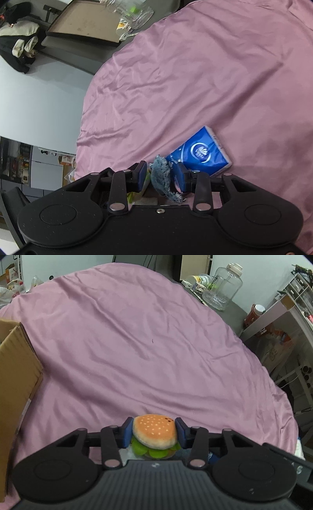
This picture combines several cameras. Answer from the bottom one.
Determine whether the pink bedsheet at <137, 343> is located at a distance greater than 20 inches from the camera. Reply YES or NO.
NO.
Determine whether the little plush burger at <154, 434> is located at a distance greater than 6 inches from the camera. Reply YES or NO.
NO.
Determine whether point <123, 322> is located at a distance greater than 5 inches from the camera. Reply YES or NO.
YES.
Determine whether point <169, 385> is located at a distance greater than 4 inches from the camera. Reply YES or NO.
YES.
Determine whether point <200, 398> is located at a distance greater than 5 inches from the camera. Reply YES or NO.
YES.
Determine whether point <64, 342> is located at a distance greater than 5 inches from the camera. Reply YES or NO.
YES.
